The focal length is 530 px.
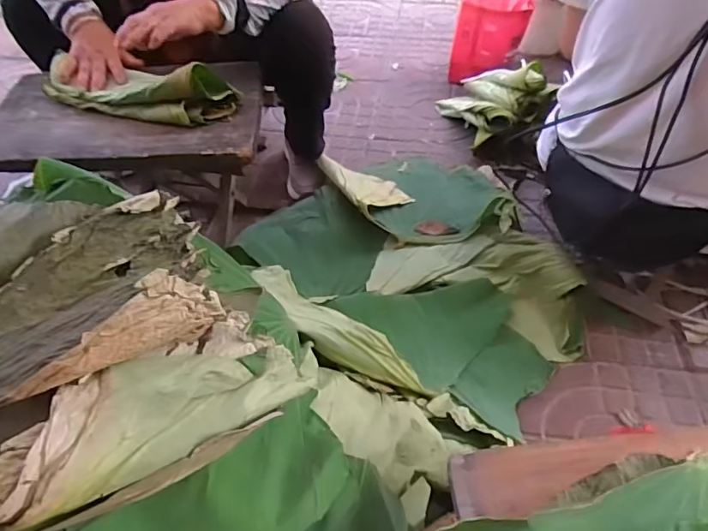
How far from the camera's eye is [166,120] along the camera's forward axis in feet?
2.635

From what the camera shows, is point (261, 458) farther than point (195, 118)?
No

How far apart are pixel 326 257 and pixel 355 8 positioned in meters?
1.304

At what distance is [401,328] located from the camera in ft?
2.739

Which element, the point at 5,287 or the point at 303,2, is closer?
the point at 5,287

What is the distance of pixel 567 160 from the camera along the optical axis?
80.1 centimetres

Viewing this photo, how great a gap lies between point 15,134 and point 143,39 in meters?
0.250

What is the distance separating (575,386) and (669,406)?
142mm

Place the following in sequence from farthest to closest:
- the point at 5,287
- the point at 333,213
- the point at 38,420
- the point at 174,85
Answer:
the point at 333,213
the point at 174,85
the point at 5,287
the point at 38,420

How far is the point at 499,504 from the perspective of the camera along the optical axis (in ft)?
1.536

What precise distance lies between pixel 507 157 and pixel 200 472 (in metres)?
1.003

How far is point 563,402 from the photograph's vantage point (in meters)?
0.834

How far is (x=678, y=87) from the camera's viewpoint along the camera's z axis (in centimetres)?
60.2

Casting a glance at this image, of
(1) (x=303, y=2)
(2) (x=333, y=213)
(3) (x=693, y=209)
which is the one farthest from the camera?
(2) (x=333, y=213)

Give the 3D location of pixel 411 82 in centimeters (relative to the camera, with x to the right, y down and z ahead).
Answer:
(17.0, -53.8, 155.1)

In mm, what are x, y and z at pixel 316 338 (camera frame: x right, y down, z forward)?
(-47, 92, 665)

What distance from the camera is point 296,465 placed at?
0.491m

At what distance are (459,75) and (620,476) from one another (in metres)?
1.272

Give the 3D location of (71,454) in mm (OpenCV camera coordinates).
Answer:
(-207, 139, 387)

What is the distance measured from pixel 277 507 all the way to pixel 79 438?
171 millimetres

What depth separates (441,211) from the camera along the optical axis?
3.465 feet

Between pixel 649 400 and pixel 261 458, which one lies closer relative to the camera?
pixel 261 458

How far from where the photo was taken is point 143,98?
80.4 centimetres
